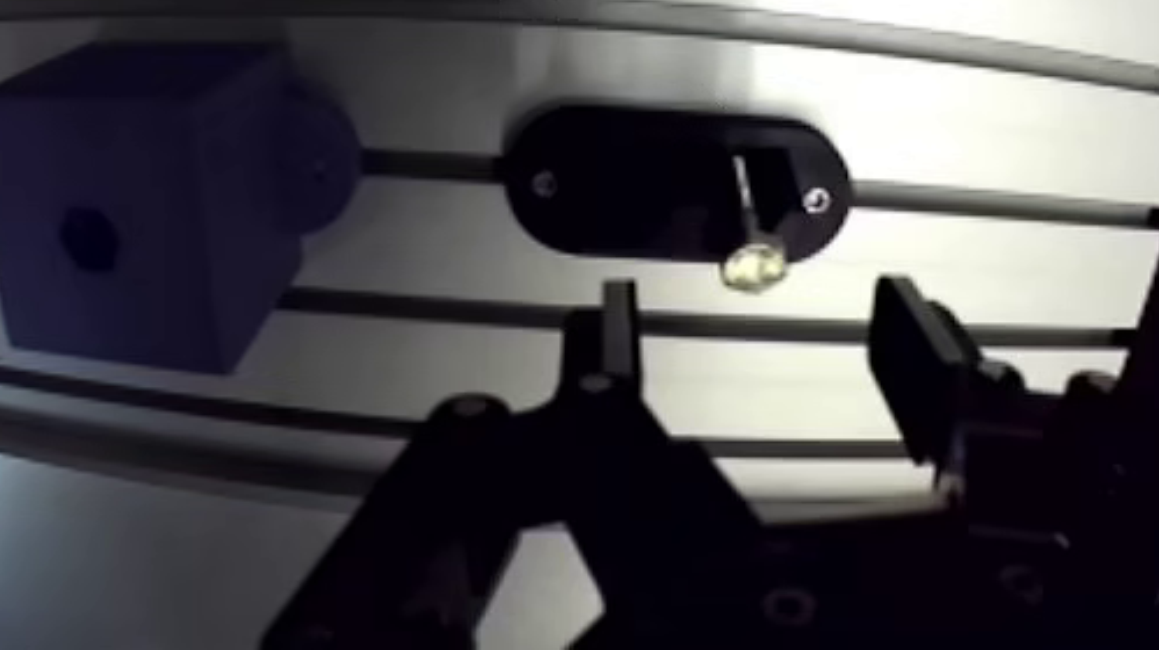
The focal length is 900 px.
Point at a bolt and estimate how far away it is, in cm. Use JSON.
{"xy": [816, 200], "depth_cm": 26.3}
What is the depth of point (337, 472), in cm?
31.8
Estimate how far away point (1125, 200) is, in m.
0.273
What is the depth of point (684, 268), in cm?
28.3
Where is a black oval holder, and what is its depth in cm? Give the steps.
Location: (637, 182)
Endpoints: (499, 174), (852, 197)
Size in the image = √((852 − 499)² + (197 − 174)²) = 354 px
Real size ≈ 10.5 cm
Depth = focal length × real size ÷ size in the image = 900 × 10.5 ÷ 354 = 26.7 cm
